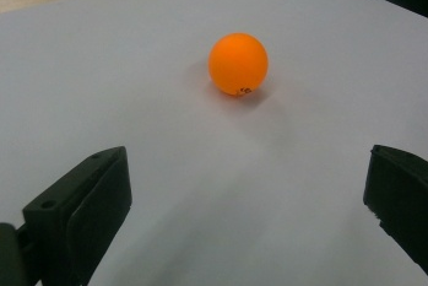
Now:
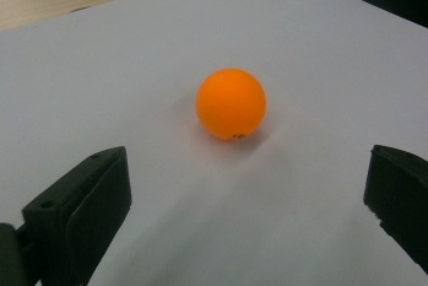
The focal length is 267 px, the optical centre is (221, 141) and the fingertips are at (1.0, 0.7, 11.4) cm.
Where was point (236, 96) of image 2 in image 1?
[243, 54]
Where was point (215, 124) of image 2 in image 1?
[225, 79]
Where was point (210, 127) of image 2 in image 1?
[221, 82]
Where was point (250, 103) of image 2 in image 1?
[255, 62]
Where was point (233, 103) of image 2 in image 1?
[241, 59]
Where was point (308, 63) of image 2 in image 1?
[305, 37]
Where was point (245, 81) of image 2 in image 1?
[251, 43]
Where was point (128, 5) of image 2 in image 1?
out of view
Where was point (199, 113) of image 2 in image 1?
[211, 71]
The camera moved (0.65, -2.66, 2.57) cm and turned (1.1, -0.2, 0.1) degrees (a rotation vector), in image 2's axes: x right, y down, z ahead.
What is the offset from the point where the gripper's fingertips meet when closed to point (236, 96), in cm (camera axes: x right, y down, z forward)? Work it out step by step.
In image 1: (243, 54)
Lens distortion: small
Corrected for the turn = (243, 54) rotated by (-1.1, 0.2, -0.1) degrees = (244, 60)
Disparity in y = 60 - 96 = -36 px
Pixels from centre = 60 - 141 = -81 px
Depth = (focal length * move down - pixels from centre * move ahead) / disparity = (267 * (-2.66) - (-81) * 2.57) / (-36) = (-710.22 - (-208.17)) / (-36) = -502.05 / (-36) = 13.9 cm
Right of the camera = (x - centre x) * depth / focal length = (236 - 221) * 13.9 / 267 = 0.8 cm
Down from the camera = (y - centre y) * depth / focal length = (96 - 141) * 13.9 / 267 = -2.3 cm
From the fingertips = (right, down, depth) - fingertips = (0.8, -2.3, 13.9) - (1.0, 0.7, 11.4) = (-0.2, -3.0, 2.5) cm
Between the fingers? no
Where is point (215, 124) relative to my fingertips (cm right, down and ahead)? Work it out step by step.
In image 1: (225, 79)
Lens distortion: small
Corrected for the turn = (225, 79) rotated by (-1.1, 0.2, -0.1) degrees = (226, 84)
Disparity in y = 84 - 124 = -40 px
Pixels from centre = 84 - 141 = -57 px
Depth = (focal length * move down - pixels from centre * move ahead) / disparity = (267 * (-2.66) - (-57) * 2.57) / (-40) = (-710.22 - (-146.49)) / (-40) = -563.73 / (-40) = 14.1 cm
Right of the camera = (x - centre x) * depth / focal length = (215 - 221) * 14.1 / 267 = -0.3 cm
Down from the camera = (y - centre y) * depth / focal length = (124 - 141) * 14.1 / 267 = -0.9 cm
From the fingertips = (right, down, depth) - fingertips = (-0.3, -0.9, 14.1) - (1.0, 0.7, 11.4) = (-1.3, -1.6, 2.7) cm
Between the fingers? no
